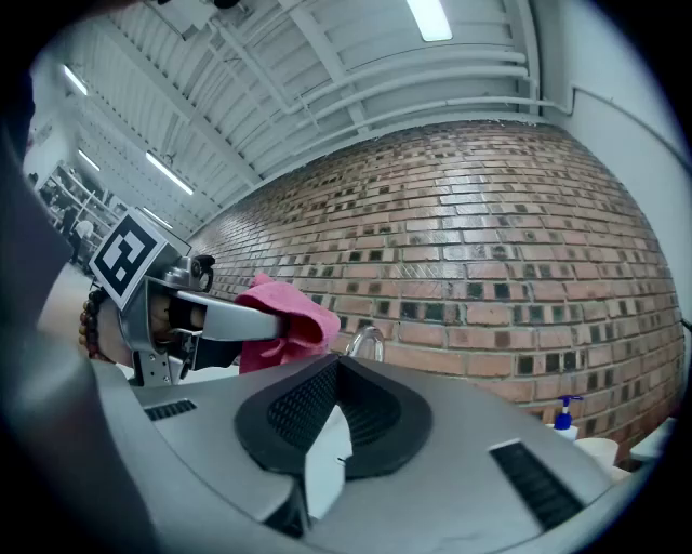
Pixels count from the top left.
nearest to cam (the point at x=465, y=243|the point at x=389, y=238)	The point at x=465, y=243
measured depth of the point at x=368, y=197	70.9 centimeters
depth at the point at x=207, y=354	13.3 centimeters
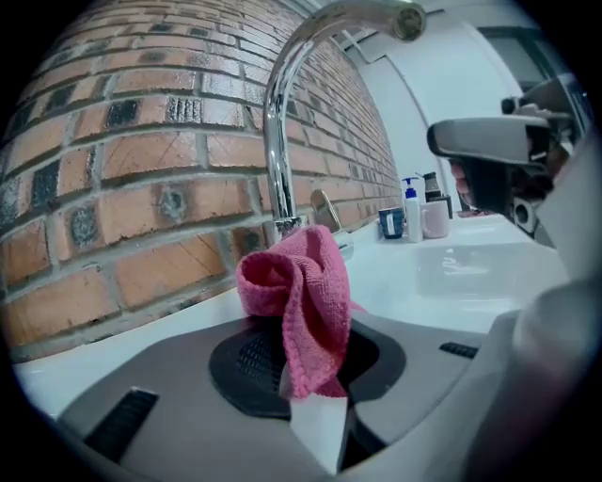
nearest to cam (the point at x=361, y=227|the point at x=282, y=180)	The point at x=282, y=180
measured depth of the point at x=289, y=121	22.3 centimeters
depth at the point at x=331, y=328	7.0 centimeters
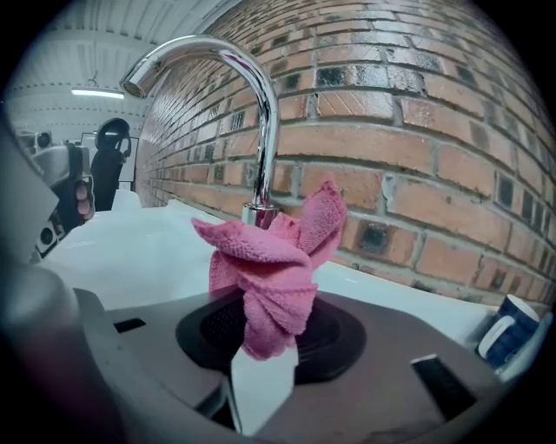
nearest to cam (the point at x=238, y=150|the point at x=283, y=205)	The point at x=283, y=205
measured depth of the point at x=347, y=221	16.5 centimeters
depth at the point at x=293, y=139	18.9 centimeters
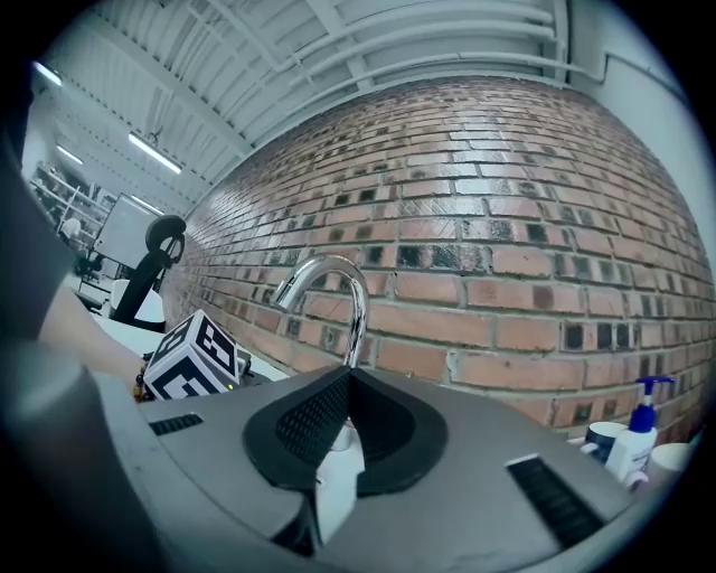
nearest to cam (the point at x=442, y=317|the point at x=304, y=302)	The point at x=442, y=317
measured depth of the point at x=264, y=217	61.4 centimeters
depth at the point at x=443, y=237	29.6 centimeters
